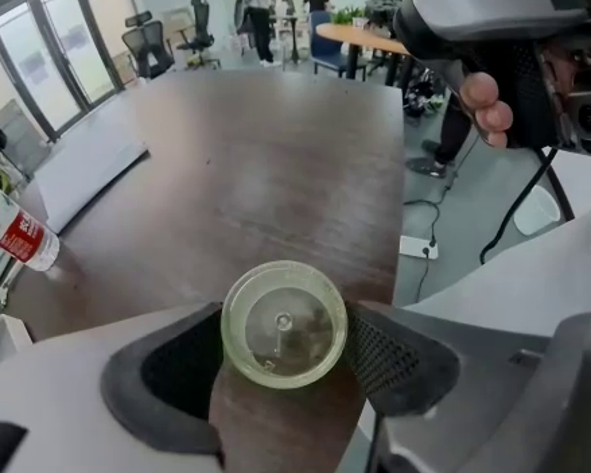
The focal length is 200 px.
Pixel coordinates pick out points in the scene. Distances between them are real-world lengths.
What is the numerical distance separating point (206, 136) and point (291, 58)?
361.7 cm

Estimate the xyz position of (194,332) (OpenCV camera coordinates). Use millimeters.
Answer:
(-37, 37, 69)

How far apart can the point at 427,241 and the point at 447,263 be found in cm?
16.1

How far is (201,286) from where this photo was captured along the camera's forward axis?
0.610 ft

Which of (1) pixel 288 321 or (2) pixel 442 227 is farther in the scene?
(2) pixel 442 227

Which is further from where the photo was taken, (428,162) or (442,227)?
(428,162)

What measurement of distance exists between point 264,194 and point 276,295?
16.6cm

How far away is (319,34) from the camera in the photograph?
0.874 metres

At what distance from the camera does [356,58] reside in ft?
3.414

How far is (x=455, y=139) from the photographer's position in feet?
3.385

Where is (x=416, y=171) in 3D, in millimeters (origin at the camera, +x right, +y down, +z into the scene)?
(863, -431, 1279)

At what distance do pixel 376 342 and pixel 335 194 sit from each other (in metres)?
0.188

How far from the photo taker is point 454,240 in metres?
1.035

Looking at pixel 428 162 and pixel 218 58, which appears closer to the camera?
pixel 428 162

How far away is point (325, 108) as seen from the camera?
0.333m

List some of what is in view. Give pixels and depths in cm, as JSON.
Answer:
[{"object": "dark wooden table", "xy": [241, 174], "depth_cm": 25.4}]

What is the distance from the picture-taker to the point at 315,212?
0.226m

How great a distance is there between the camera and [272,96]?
14.21 inches
